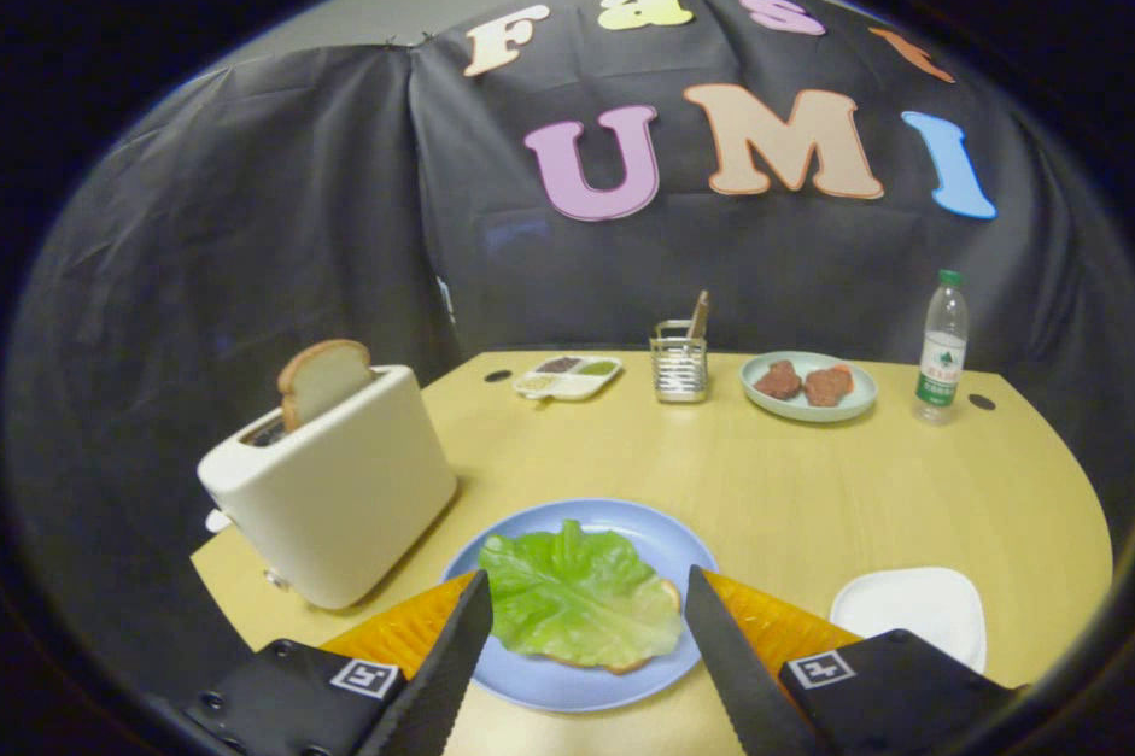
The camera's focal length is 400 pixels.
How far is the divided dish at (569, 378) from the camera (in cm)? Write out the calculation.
True span ≈ 17.5 cm
Edges: (516, 378), (614, 378)
Span in the image = 614 - 516 = 98 px
Depth = focal length × true span / span in the image = 400 × 17.5 / 98 = 71.4 cm
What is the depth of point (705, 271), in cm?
75.3
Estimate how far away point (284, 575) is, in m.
0.225
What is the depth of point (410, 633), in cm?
9.1
